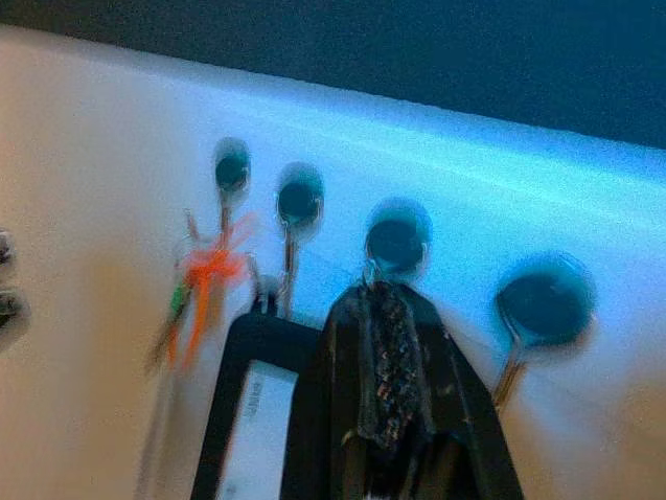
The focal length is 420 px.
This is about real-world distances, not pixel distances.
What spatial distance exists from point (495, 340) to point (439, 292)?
18 millimetres

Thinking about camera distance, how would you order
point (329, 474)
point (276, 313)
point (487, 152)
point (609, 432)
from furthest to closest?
point (276, 313)
point (487, 152)
point (609, 432)
point (329, 474)

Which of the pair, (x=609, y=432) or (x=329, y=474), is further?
(x=609, y=432)

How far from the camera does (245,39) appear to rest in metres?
0.18

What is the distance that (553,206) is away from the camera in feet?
0.32

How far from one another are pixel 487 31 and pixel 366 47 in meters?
0.04

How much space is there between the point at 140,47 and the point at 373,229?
0.20 m

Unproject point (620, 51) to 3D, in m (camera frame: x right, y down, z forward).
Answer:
(0.063, -0.043, 0.092)

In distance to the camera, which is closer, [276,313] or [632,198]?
[632,198]

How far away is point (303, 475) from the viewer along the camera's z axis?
6.4 cm

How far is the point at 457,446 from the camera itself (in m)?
0.07

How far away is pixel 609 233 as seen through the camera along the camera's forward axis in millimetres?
90

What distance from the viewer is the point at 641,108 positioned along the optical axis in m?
0.09

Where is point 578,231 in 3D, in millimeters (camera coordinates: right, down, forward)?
(54, -4, 93)

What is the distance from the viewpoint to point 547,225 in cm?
9.7

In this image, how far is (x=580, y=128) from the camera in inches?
3.78

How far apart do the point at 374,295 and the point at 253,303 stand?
6.8 centimetres

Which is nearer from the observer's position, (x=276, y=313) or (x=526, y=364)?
(x=526, y=364)

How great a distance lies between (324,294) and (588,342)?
7.1 centimetres

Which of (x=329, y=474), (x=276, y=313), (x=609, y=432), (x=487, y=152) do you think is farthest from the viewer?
(x=276, y=313)

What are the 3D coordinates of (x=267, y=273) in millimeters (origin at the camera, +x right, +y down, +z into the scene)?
(-23, 8, 149)

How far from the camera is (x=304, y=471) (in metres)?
0.06

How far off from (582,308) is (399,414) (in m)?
0.05
